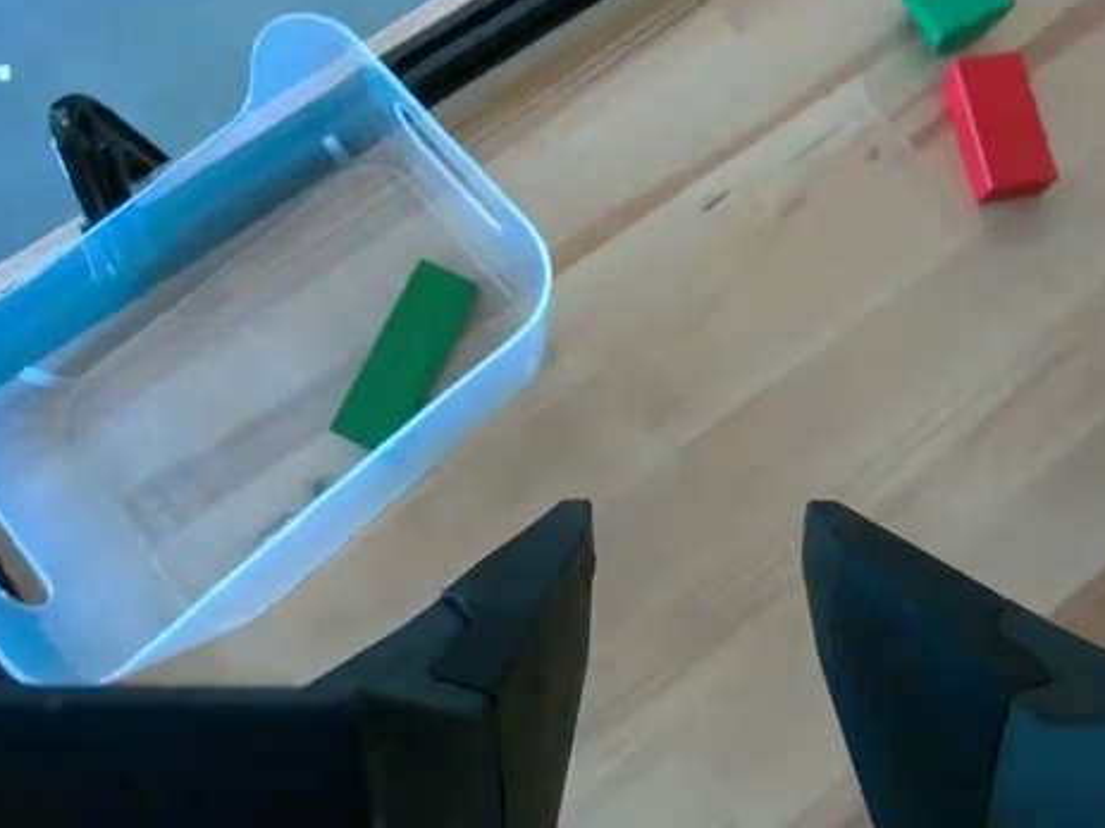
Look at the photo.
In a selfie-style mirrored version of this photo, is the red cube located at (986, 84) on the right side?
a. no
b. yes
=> a. no
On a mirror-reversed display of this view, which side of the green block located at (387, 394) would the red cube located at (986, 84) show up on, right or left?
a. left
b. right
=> a. left
